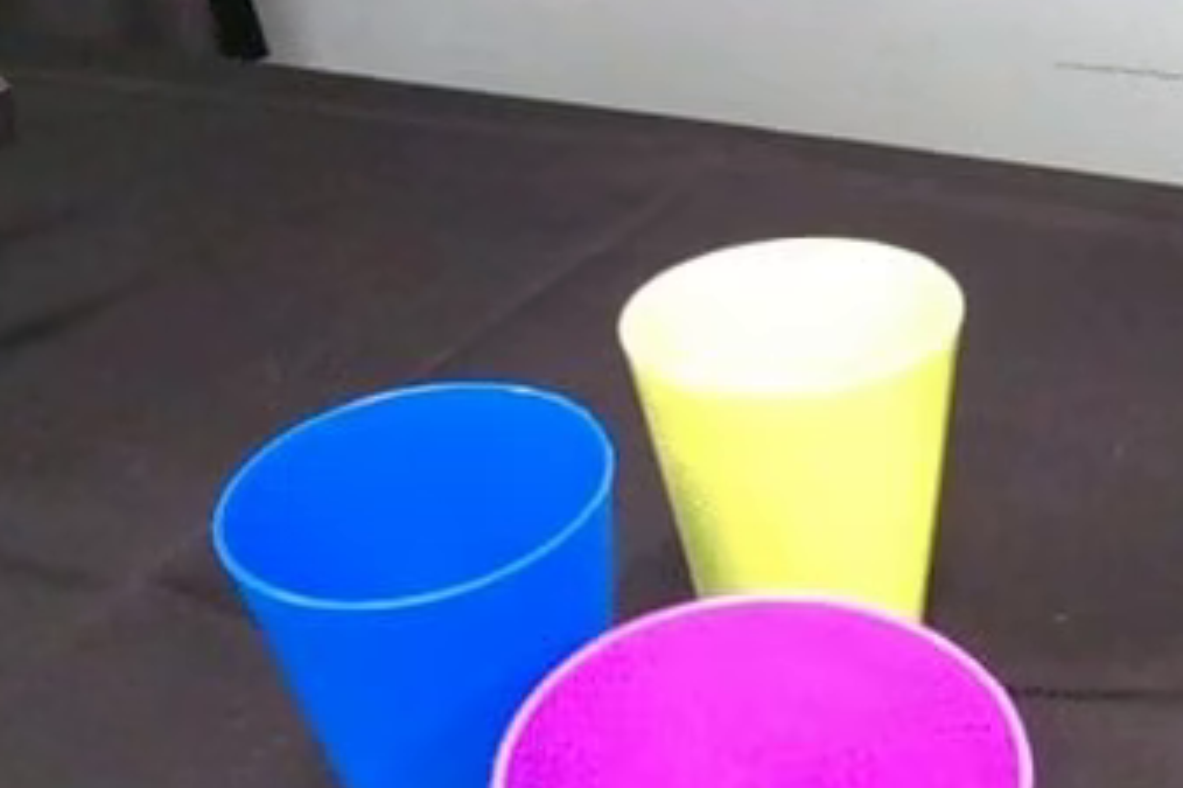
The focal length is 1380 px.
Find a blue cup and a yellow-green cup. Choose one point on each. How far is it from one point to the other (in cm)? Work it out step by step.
Blue cup: pixel (418, 551), depth ≈ 25.8 cm
Yellow-green cup: pixel (792, 358), depth ≈ 28.9 cm
Offset across the image ≈ 8.2 cm
Depth offset = 28.9 - 25.8 = 3.1 cm
Distance = sqrt(offset across the image^2 + depth offset^2) = sqrt(8.2^2 + 3.1^2) = 8.8 cm
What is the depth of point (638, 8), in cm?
89.6
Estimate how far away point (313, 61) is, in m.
1.091
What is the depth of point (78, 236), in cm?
53.4
